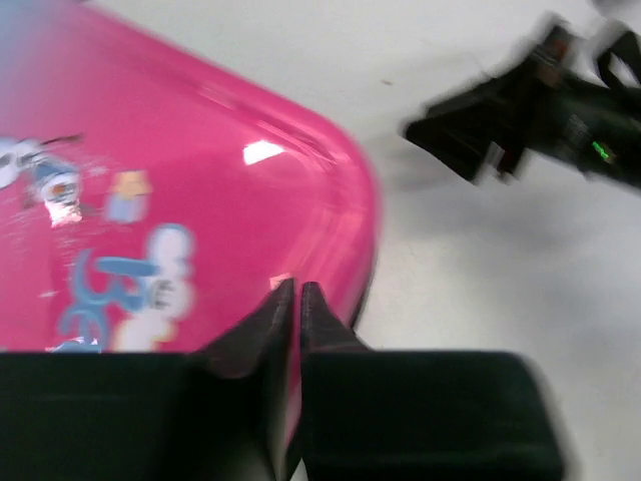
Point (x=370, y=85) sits 45.3 cm from the camera.
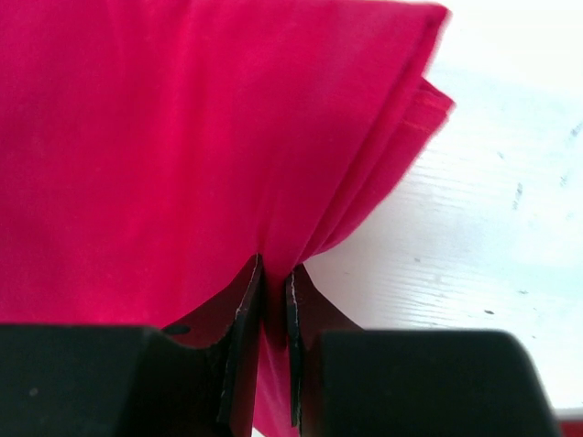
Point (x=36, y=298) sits 19.2 cm from the camera.
